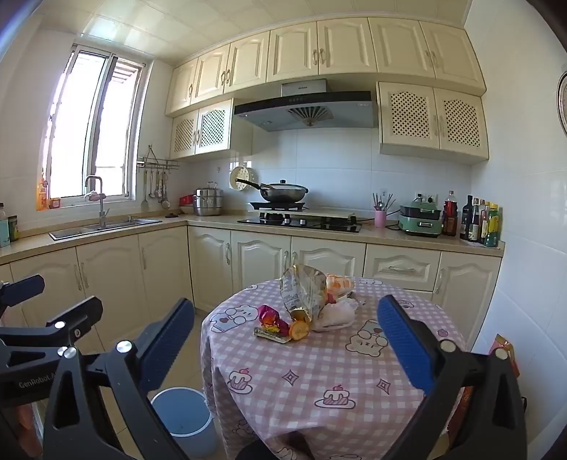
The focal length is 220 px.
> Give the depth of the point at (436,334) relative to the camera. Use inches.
13.9 inches
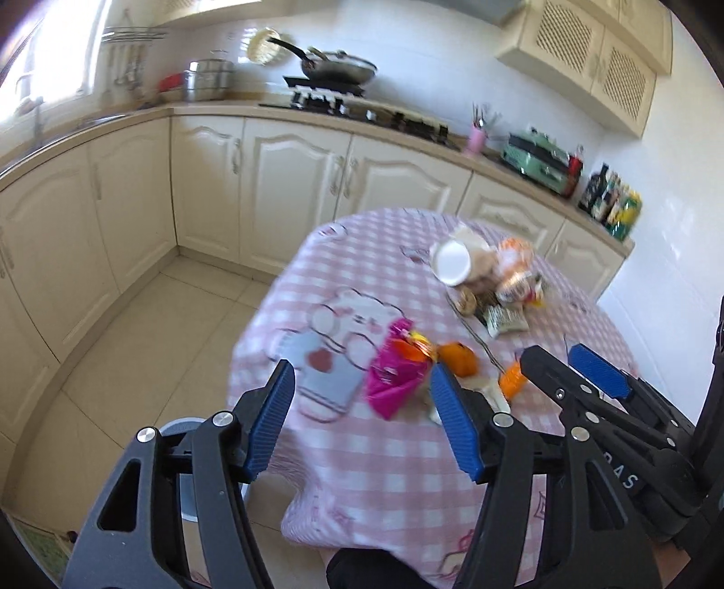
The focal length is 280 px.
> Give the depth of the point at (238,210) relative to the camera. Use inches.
40.8 inches
